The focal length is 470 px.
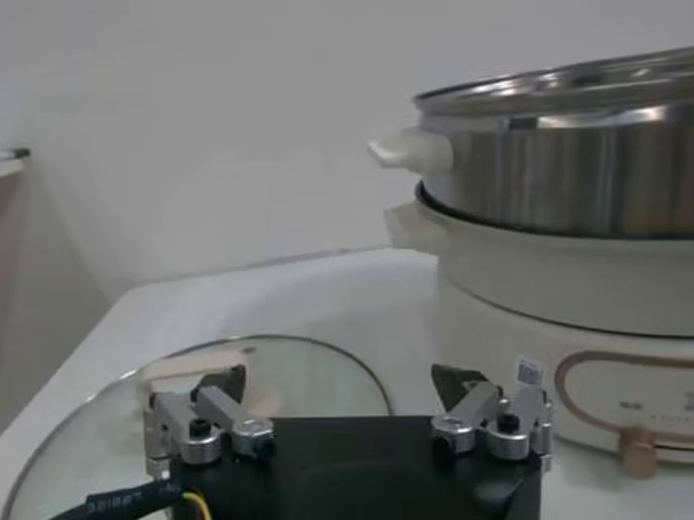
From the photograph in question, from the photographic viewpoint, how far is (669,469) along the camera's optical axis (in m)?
0.28

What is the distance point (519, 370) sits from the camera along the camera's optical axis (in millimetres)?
308

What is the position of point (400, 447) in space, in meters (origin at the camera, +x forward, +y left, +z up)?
(0.151, -0.017, -0.060)

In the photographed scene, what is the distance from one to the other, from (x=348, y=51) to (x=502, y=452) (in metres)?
0.55

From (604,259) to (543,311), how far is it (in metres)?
0.05

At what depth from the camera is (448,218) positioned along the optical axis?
31.1 cm

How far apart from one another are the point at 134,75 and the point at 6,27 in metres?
0.16

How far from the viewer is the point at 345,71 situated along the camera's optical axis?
0.60 meters

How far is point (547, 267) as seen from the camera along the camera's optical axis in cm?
27.2

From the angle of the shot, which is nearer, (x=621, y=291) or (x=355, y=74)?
(x=621, y=291)

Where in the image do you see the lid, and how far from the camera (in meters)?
(298, 372), 0.416 meters

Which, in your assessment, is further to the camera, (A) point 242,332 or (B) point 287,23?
(B) point 287,23

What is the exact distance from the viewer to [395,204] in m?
0.67

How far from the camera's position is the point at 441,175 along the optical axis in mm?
318

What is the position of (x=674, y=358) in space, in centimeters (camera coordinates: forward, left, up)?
(25.5, -17.3, -5.2)

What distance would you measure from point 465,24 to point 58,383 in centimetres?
62.8

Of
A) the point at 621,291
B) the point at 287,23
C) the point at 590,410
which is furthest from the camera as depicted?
the point at 287,23

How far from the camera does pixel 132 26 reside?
1.844 ft
